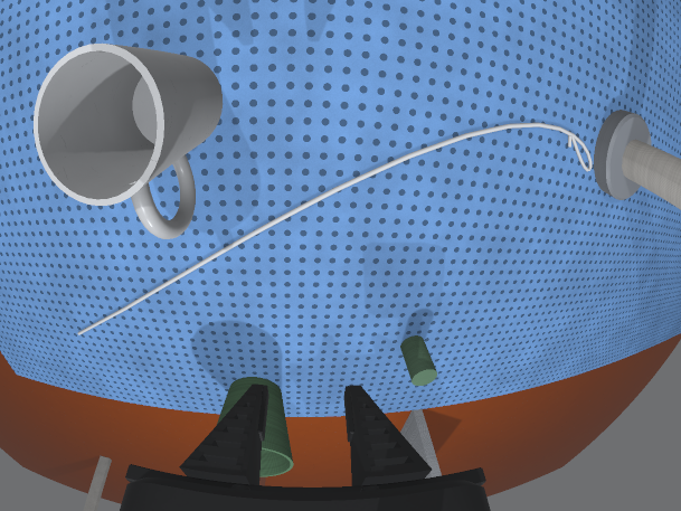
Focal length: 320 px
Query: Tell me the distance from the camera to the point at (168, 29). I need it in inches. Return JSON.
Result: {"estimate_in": 5.8}
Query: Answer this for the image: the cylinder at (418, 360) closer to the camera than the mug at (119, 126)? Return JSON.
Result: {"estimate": false}
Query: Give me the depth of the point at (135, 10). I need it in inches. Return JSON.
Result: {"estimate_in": 5.3}
